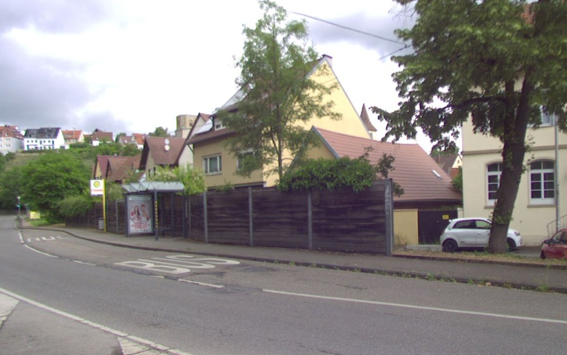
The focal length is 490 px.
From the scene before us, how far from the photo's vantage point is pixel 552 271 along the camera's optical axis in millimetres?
9633

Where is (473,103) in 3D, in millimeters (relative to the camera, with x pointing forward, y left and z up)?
(14586, -5725, 2153)

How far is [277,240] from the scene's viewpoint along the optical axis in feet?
54.1

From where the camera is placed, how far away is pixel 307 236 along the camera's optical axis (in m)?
15.4

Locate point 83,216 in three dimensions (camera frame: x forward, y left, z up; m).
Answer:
(40.47, 16.34, -3.18)

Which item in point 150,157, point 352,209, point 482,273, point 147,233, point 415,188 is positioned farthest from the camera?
point 150,157

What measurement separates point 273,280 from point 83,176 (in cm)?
4572

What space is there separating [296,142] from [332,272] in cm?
747

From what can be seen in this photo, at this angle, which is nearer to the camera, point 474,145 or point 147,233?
point 474,145

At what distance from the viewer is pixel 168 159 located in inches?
2277

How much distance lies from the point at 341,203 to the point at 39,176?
42788 mm

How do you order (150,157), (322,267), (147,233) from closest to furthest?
1. (322,267)
2. (147,233)
3. (150,157)

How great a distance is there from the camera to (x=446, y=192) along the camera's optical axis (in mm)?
34003

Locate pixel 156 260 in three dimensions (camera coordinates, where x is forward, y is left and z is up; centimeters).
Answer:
(1585, 412, -262)

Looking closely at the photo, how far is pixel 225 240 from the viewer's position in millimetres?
18642

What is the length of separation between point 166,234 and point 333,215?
46.5 ft

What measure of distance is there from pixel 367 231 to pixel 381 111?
3.81 m

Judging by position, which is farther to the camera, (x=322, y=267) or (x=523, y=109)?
(x=523, y=109)

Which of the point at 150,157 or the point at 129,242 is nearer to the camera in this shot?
the point at 129,242

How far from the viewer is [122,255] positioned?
18.3 meters

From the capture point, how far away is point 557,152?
20.5m

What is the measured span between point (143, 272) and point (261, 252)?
12.9ft

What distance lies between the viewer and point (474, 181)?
24307mm
